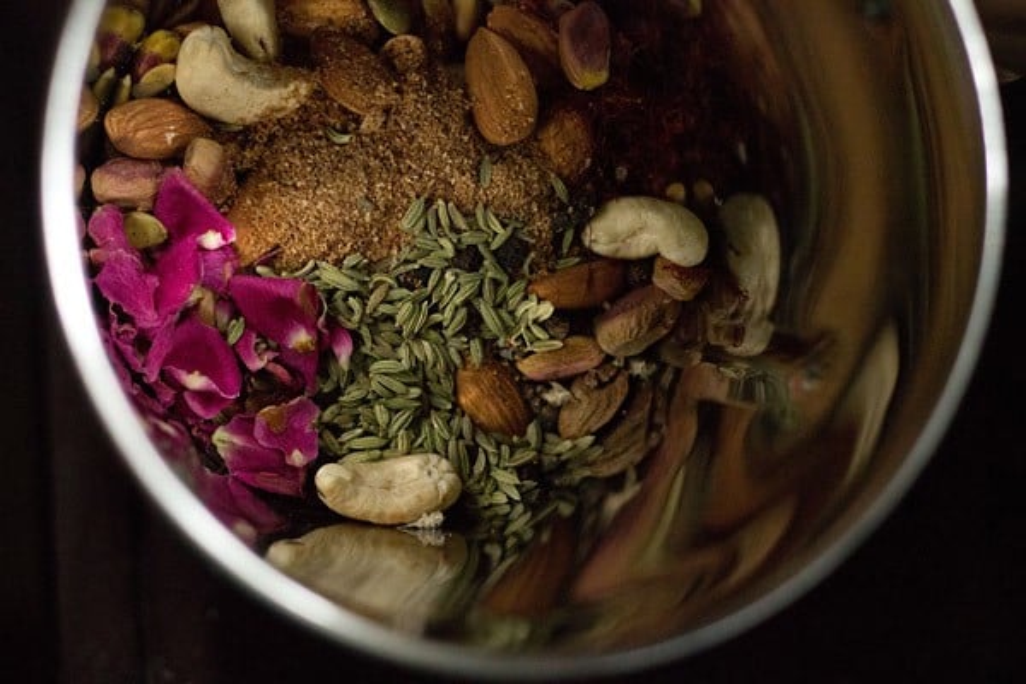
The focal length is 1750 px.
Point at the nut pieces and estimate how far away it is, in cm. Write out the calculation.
Position in the image: (389, 488)
Edges: (317, 491), (460, 484)
Apparent span = √((460 − 317)² + (491 − 484)²) = 143 px
True span ≈ 2.5 cm
Distance from the camera = focal length × true span ÷ apparent span = 1750 × 2.5 ÷ 143 = 30.6 cm
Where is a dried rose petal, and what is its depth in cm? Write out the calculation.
Position in the image: (283, 318)
Edges: (252, 276), (315, 389)
Apparent span = √((315 − 252)² + (389 − 276)²) = 129 px
True span ≈ 2.3 cm
Distance from the camera = focal length × true span ÷ apparent span = 1750 × 2.3 ÷ 129 = 31.2 cm
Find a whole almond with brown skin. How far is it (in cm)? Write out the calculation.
Position in the image: (500, 89)
Edges: (483, 28), (513, 142)
Apparent span = √((513 − 483)² + (142 − 28)²) = 118 px
True span ≈ 2.1 cm
Distance from the camera = focal length × true span ÷ apparent span = 1750 × 2.1 ÷ 118 = 31.1 cm
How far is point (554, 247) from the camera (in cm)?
32.4
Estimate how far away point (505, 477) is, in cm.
31.1
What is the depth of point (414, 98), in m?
0.316
